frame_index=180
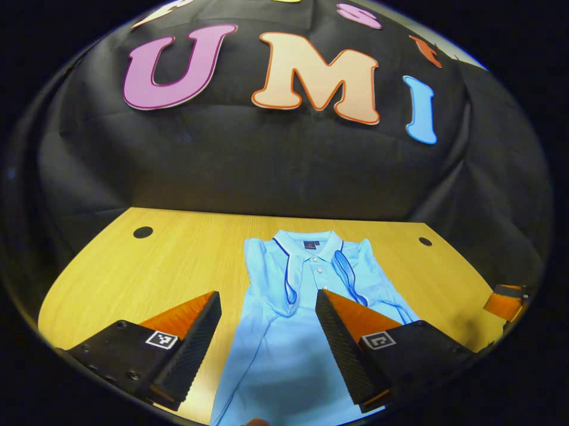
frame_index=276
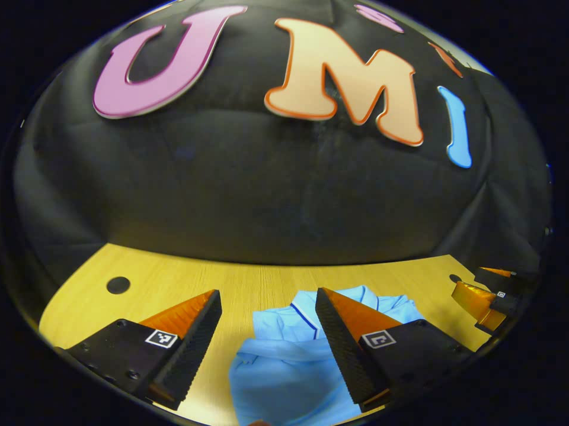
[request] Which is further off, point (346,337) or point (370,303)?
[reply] point (370,303)
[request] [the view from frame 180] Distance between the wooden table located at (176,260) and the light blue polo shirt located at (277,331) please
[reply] 23.9 centimeters
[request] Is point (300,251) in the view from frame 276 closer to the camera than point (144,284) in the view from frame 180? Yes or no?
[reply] no
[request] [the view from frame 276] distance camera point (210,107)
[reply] 22.3 centimeters
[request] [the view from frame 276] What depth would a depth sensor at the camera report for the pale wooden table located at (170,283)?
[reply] 27.9 centimeters
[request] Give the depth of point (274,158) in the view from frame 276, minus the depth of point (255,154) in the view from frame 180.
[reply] -15.1 centimeters
